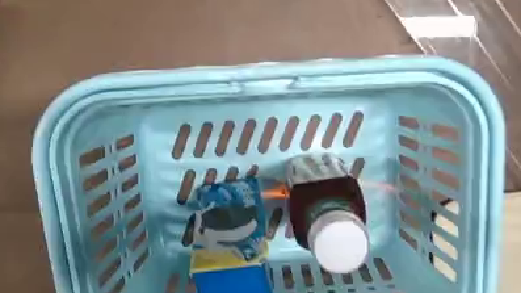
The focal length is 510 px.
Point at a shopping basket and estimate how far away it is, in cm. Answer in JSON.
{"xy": [76, 101], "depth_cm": 32.7}
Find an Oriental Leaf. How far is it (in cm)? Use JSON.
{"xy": [331, 217], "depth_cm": 34.0}
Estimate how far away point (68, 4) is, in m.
0.47
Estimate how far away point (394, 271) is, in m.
0.50
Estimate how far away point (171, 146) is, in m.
0.51
